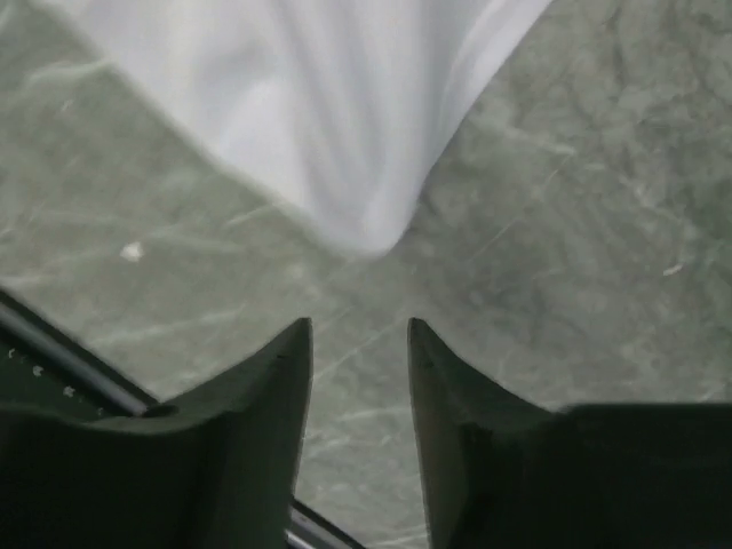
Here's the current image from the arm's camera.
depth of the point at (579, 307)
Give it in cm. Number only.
22.8
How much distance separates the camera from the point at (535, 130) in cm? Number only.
18.3
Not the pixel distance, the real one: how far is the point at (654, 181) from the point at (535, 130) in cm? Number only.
5.9
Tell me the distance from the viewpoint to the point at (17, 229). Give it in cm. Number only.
21.2
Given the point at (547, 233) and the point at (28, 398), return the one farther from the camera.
point at (28, 398)
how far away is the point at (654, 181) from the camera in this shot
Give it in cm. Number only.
19.3
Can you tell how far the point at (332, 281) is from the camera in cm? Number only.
22.3
